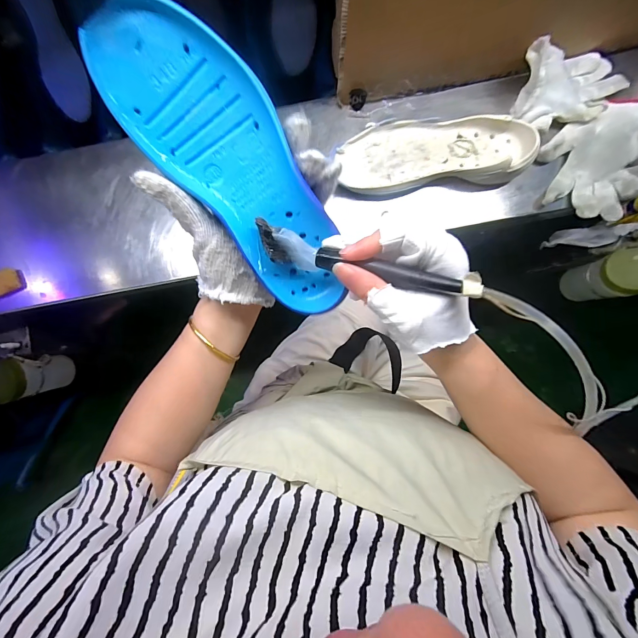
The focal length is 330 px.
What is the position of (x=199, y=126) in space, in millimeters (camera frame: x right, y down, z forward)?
(-86, -137, 232)

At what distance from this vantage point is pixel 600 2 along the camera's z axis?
2.023ft

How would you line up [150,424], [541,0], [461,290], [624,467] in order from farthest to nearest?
[624,467] → [541,0] → [150,424] → [461,290]

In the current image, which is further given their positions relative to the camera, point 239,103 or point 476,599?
point 239,103

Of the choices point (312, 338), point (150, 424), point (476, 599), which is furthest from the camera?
point (312, 338)

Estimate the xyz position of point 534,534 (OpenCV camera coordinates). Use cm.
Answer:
(12.6, 12.8, 19.7)

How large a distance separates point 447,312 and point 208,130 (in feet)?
0.69

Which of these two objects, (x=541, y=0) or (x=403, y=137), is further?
(x=541, y=0)

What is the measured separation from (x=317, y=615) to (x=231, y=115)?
0.30 meters

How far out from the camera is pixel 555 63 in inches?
18.64

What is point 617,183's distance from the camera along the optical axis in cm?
51.2

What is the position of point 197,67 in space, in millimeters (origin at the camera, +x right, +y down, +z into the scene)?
(-81, -165, 216)

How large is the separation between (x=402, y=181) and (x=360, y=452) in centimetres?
40.5

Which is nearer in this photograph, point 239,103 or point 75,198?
point 239,103

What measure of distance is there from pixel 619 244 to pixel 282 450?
0.66m

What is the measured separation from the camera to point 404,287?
22.6 cm

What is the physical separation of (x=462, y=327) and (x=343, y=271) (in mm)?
94

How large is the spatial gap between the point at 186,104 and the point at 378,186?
1.048 ft

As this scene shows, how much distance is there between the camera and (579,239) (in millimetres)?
564

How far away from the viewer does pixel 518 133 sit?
0.49m

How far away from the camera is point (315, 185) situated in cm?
26.2

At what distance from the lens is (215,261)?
0.26 meters

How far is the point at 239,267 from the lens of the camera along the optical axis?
0.27m
